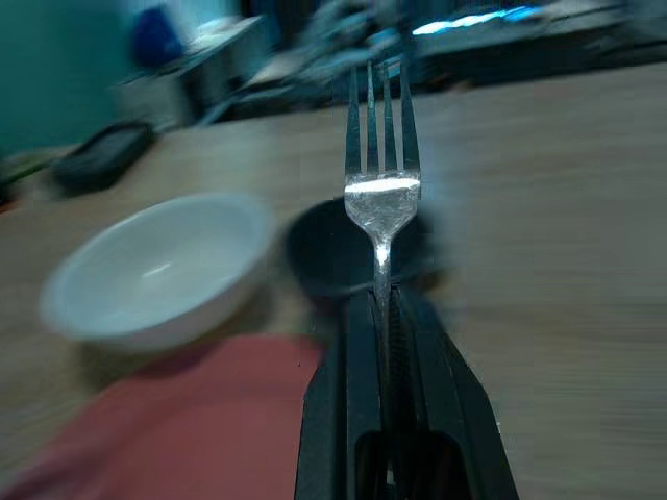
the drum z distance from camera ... drum not visible
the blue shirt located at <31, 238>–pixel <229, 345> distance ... no blue shirt in view
pixel of the fork ... <380, 189>
which nearer pixel <459, 448> vs pixel <197, 253> ... pixel <459, 448>
